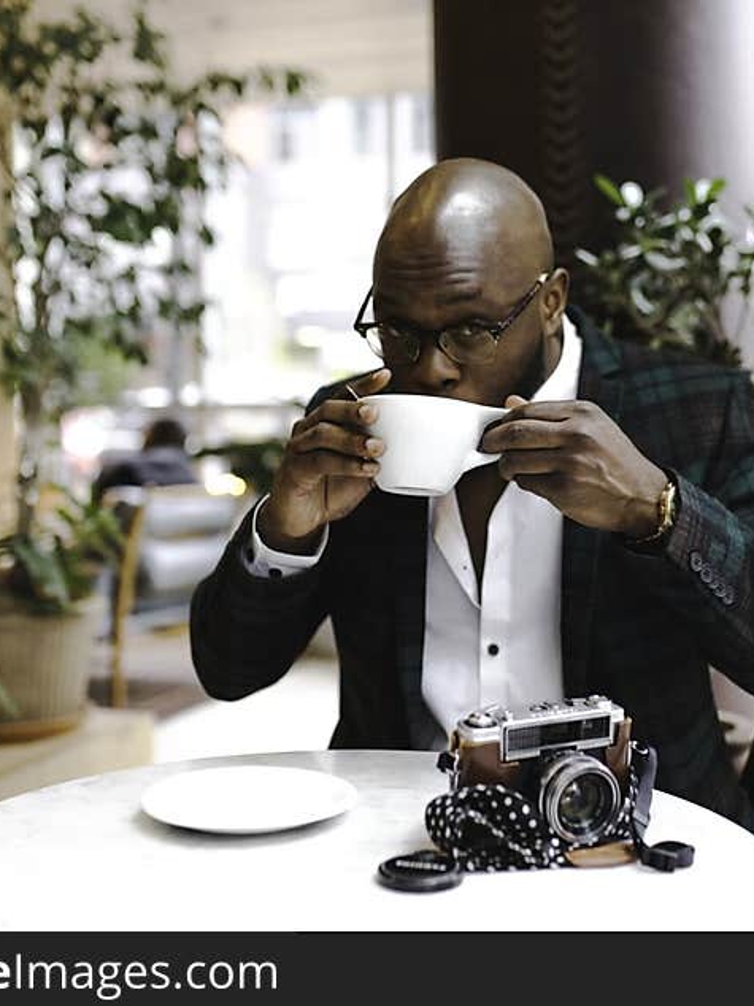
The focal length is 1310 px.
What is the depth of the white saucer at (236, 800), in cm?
111.3
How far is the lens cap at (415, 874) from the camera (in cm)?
94.3
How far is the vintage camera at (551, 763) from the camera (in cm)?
100.3
